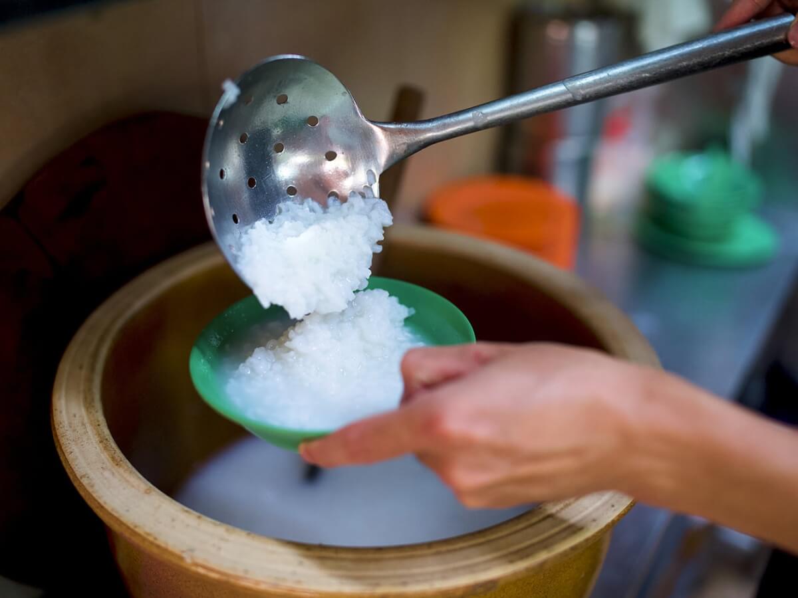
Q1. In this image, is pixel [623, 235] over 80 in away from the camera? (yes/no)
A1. No.

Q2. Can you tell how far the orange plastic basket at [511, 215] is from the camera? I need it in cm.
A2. 95 cm.

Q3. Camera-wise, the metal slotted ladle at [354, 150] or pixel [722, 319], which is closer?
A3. The metal slotted ladle at [354, 150].

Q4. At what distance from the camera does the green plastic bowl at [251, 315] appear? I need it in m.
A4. 0.59 m.

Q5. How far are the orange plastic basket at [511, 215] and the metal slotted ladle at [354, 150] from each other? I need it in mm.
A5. 401 mm.

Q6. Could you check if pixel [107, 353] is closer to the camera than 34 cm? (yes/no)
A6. No.

